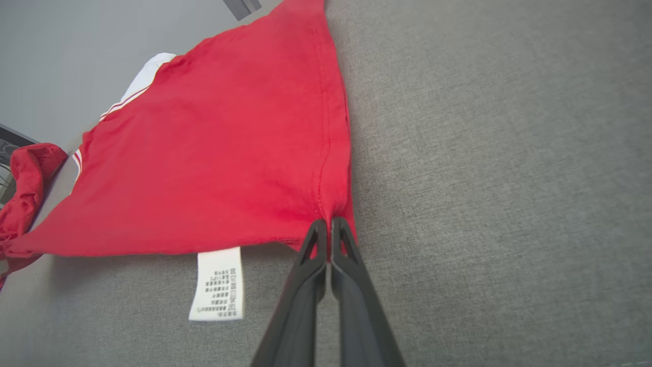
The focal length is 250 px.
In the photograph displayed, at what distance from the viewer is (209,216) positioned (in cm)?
18.2

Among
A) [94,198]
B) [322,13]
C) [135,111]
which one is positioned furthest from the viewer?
[135,111]

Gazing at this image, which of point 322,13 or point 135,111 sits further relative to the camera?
point 135,111

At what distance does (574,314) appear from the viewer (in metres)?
0.10

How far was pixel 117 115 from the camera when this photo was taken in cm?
36.5

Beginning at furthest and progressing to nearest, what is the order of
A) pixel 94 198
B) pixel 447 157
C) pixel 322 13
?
1. pixel 94 198
2. pixel 322 13
3. pixel 447 157

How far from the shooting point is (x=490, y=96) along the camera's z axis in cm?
14.6

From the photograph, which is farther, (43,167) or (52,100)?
(52,100)

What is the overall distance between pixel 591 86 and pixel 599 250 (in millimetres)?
89

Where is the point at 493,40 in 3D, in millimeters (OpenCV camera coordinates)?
(110, -108, 160)

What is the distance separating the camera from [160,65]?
0.38m

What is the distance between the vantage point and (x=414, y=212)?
0.461ft

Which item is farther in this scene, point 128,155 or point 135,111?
point 135,111

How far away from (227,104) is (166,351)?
211 mm

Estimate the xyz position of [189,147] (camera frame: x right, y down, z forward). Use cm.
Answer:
(-12.9, -5.4, 23.6)

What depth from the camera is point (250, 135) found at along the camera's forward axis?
205 mm

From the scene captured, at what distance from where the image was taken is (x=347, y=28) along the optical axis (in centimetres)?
22.1

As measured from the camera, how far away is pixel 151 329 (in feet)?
0.62

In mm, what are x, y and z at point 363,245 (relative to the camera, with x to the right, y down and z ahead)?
(22, 24, 144)

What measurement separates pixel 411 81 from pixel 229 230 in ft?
0.52

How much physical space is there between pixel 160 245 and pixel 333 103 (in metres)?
0.17

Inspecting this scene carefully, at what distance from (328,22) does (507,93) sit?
0.18 metres

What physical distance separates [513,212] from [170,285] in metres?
0.23
